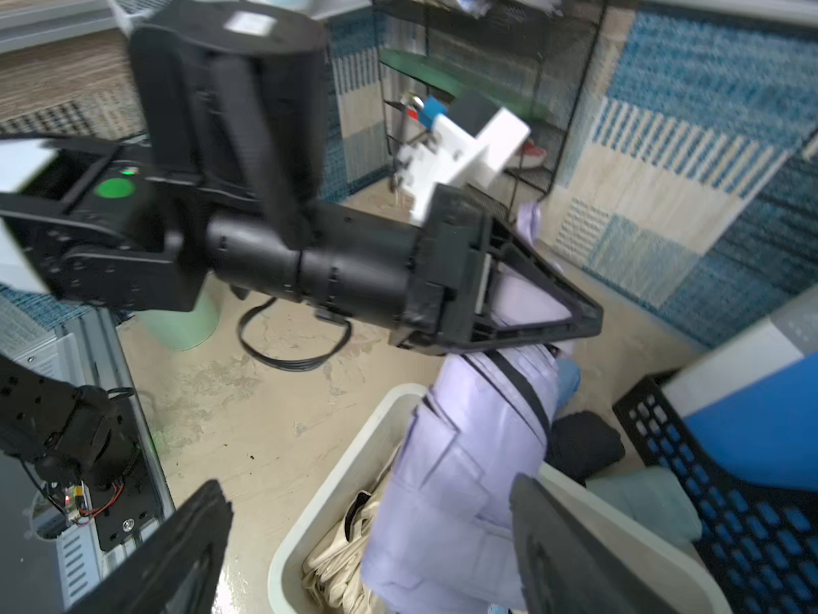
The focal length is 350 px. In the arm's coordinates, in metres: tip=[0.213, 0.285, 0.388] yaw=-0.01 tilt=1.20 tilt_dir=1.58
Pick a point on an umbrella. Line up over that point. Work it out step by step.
Umbrella: at (470, 467)
Going straight down, the gripper lands at: (382, 563)
Offset right in the image ≈ 0.045 m
Offset up in the image ≈ 0.032 m
Image right, in the arm's axes = (cos(yaw), sin(yaw)) = (cos(-0.01), sin(-0.01)) = (1.000, -0.010)
Image up, in the arm's axes = (-sin(yaw), cos(yaw)) = (0.010, 1.000)
Move = offset right · image right + offset up · image up = 0.045 · (1.000, -0.010) + 0.032 · (0.010, 1.000) = (0.045, 0.032) m
Goal = tip + move = (0.213, 0.285) + (0.045, 0.032) = (0.258, 0.317) m
Distance to move = √(0.045² + 0.032²) = 0.055 m
Lined up already (within 0.02 m)? 0.055 ≥ 0.02, so no
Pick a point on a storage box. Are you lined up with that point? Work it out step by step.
Storage box: at (347, 462)
Going straight down, the gripper lands at: (382, 563)
Offset right in the image ≈ -0.034 m
Offset up in the image ≈ 0.089 m
Image right, in the arm's axes = (cos(yaw), sin(yaw)) = (cos(-0.01), sin(-0.01)) = (1.000, -0.010)
Image up, in the arm's axes = (-sin(yaw), cos(yaw)) = (0.010, 1.000)
Move = offset right · image right + offset up · image up = -0.034 · (1.000, -0.010) + 0.089 · (0.010, 1.000) = (-0.033, 0.089) m
Goal = tip + move = (0.213, 0.285) + (-0.033, 0.089) = (0.180, 0.374) m
Distance to move = √((-0.033)² + 0.089²) = 0.095 m
Lined up (within 0.02 m)? 0.095 ≥ 0.02, so no
